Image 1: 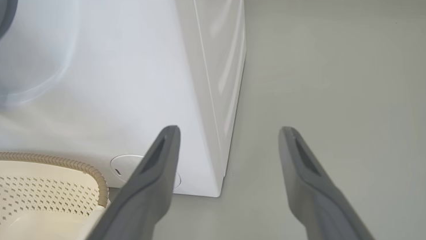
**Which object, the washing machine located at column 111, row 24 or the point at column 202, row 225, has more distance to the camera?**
The point at column 202, row 225, I'd say.

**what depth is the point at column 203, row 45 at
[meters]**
Roughly 0.307 metres from the viewpoint.

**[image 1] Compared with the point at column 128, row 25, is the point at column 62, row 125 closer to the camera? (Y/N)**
N.

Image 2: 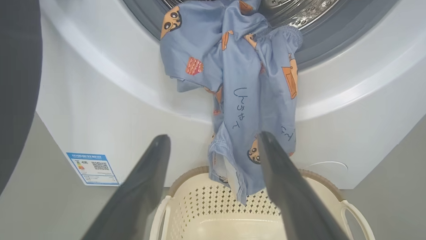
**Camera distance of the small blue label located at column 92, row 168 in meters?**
I'd estimate 0.431 metres.

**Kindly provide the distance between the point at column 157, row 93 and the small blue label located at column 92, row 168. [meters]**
The distance is about 0.232 metres.

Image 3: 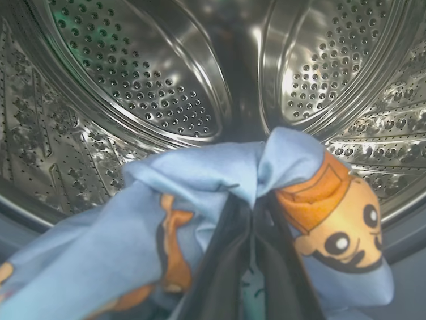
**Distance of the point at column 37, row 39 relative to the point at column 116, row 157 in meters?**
I get 0.175 metres.

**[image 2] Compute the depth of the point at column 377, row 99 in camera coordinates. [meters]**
0.291 metres.

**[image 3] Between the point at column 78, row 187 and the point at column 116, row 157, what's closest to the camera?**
Pretty sure it's the point at column 78, row 187.

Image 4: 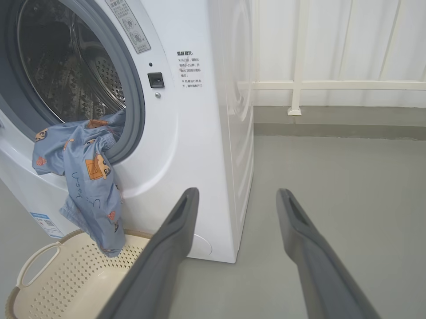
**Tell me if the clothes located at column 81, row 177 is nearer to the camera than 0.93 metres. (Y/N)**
Y.

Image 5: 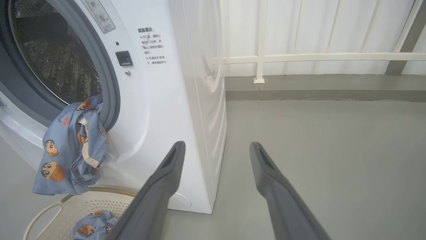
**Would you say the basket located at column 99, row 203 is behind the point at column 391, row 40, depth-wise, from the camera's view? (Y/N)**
N.

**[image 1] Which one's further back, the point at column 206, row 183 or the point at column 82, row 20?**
The point at column 206, row 183 sits farther back.

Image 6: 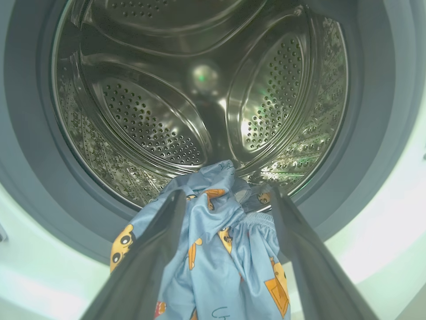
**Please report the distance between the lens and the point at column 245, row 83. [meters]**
About 0.498 metres.

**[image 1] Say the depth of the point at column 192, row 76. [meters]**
Depth: 0.275 metres.

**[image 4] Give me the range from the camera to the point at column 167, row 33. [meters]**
Estimated at 0.282 metres.

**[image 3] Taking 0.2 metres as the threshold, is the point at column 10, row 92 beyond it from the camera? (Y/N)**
Y.

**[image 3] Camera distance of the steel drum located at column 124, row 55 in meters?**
0.403 metres, roughly.

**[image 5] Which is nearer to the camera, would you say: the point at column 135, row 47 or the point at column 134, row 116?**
The point at column 135, row 47, it seems.

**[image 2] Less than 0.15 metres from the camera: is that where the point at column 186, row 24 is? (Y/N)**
N.

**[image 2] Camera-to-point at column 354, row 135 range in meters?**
It's 0.333 metres away.

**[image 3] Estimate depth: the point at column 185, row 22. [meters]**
Approximately 0.364 metres.

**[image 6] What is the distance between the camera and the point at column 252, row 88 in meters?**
That's 0.508 metres.

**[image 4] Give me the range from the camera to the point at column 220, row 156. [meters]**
I'd say 0.352 metres.

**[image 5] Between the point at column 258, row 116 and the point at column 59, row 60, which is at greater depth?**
I'd go with the point at column 258, row 116.

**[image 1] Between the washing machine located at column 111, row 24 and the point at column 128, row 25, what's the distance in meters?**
Roughly 0.015 metres.

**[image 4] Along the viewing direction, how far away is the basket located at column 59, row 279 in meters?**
Approximately 0.501 metres.

